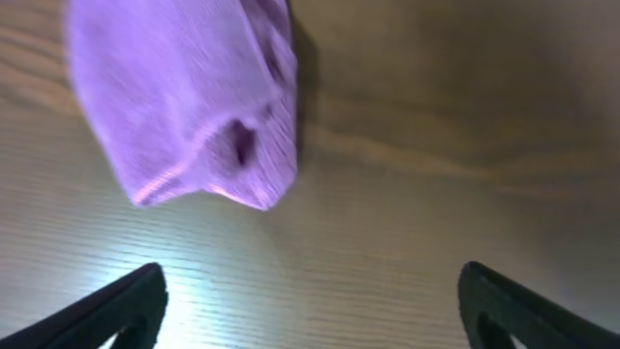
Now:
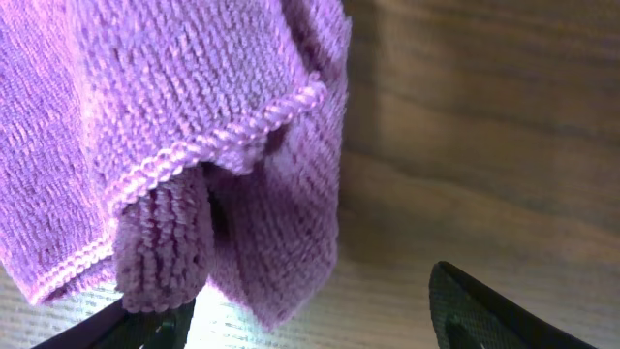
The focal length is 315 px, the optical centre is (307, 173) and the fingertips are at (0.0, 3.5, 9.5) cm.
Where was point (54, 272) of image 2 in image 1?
[153, 182]
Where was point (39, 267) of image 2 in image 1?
[144, 179]
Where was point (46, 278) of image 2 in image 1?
[148, 185]
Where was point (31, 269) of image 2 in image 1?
[140, 181]
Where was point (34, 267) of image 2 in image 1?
[141, 179]
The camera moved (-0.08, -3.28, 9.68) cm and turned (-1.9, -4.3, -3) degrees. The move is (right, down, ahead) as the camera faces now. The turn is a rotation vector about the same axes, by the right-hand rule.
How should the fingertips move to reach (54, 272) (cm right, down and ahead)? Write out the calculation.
In image 1: (153, 182)
Lens distortion: small
Corrected for the turn = (153, 182) rotated by (1.9, 4.3, 3) degrees = (181, 164)
Parallax in x = 181 − 54 = 127 px
Pixels from centre = 181 − 307 = -126 px
Depth = (focal length × move right − pixels from centre × move ahead) / parallax = (315 × (-0.08) − (-126) × 9.68) / 127 = (-25.2 − (-1219.68)) / 127 = 1194.48 / 127 = 9.4 cm
Right of the camera = (x − centre x) × depth / focal length = (54 − 307) × 9.4 / 315 = -7.5 cm
Down from the camera = (y − centre y) × depth / focal length = (272 − 173) × 9.4 / 315 = 3.0 cm
From the fingertips = (right, down, depth) − fingertips = (-7.5, 3.0, 9.4) − (0.0, 3.5, 9.5) = (-7.5, -0.5, -0.1) cm
Would closing now pinch that exact spot? no
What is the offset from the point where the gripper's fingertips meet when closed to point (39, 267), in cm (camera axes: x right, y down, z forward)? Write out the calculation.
In image 1: (144, 179)
Lens distortion: small
Corrected for the turn = (144, 179) rotated by (1.9, 4.3, 3) degrees = (173, 161)
Parallax in x = 173 − 39 = 134 px
Pixels from centre = 173 − 307 = -134 px
Depth = (focal length × move right − pixels from centre × move ahead) / parallax = (315 × (-0.08) − (-134) × 9.68) / 134 = (-25.2 − (-1297.12)) / 134 = 1271.92 / 134 = 9.5 cm
Right of the camera ≈ -8.2 cm
Down from the camera ≈ 2.9 cm
From the fingertips = (right, down, depth) − fingertips = (-8.2, 2.9, 9.5) − (0.0, 3.5, 9.5) = (-8.2, -0.6, 0.0) cm
Would closing now pinch that exact spot? no
